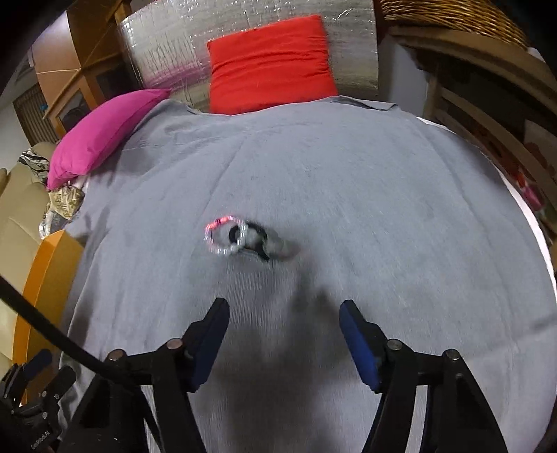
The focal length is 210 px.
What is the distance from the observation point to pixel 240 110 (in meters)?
0.523

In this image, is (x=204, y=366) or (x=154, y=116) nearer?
(x=204, y=366)

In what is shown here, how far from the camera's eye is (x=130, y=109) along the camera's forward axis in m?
0.380

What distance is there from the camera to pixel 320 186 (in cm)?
23.6

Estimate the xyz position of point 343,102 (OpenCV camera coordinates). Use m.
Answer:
(0.154, -0.360, 0.436)

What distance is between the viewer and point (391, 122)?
31.9cm

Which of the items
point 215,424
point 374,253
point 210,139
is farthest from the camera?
point 210,139

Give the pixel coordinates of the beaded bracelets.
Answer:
(236,239)

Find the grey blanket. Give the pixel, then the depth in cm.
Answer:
[383,208], 20.4 cm

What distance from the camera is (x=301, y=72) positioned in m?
0.472

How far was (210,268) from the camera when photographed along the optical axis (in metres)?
0.195

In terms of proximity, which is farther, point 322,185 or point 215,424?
point 322,185

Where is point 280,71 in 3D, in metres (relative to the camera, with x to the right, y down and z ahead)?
(-0.005, -0.512, 0.477)

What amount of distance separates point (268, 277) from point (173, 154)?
37.2cm

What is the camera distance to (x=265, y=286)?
17.6 cm

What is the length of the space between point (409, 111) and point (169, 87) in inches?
40.53

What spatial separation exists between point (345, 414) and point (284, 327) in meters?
0.083

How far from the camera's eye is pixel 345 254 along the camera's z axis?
0.182 m

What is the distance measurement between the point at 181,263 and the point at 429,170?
0.327 meters
